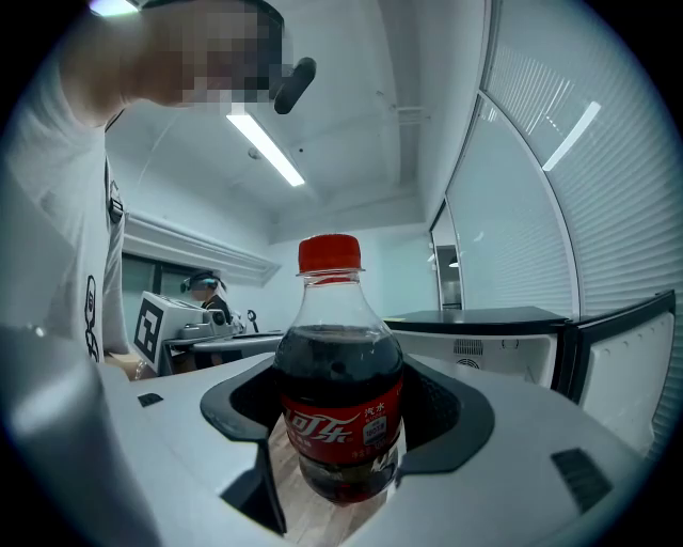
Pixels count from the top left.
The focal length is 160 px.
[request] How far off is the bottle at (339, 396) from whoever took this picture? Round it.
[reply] 6 centimeters
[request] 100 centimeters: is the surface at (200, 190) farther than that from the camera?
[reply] yes
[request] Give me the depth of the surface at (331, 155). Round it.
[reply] 204 centimeters
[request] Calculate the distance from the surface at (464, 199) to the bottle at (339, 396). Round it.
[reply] 155 centimeters
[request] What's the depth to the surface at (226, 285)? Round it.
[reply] 233 centimeters
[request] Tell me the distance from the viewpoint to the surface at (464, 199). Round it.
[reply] 105 centimeters
